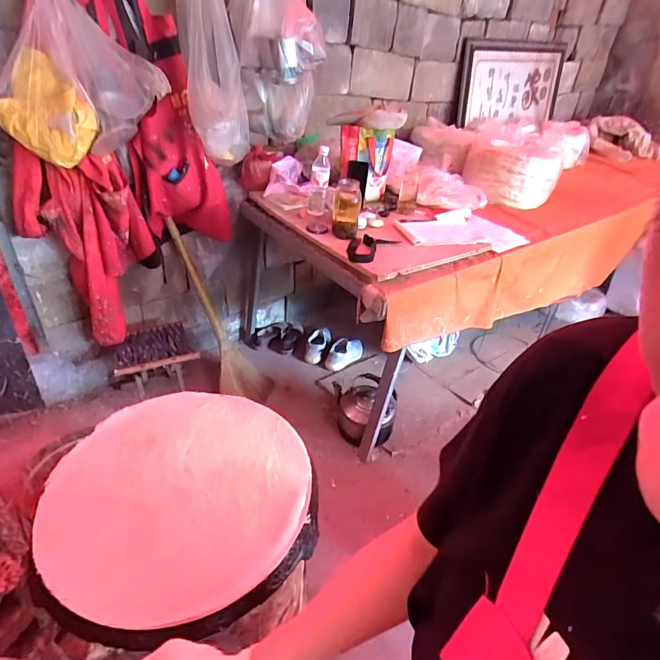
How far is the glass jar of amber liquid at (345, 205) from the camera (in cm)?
136.0
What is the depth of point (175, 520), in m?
0.617
